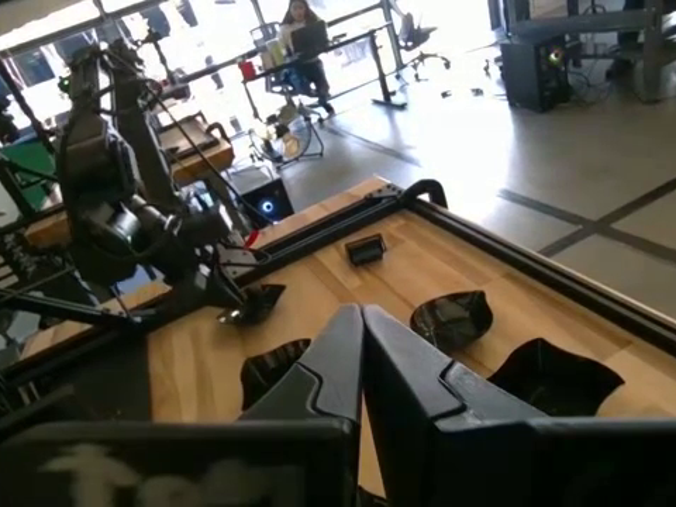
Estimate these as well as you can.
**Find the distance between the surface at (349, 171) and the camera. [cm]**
356.4

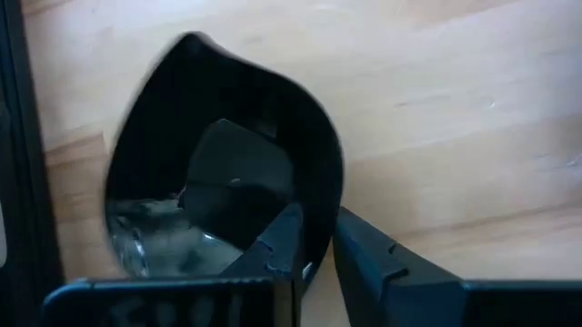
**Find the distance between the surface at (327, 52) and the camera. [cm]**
11.9

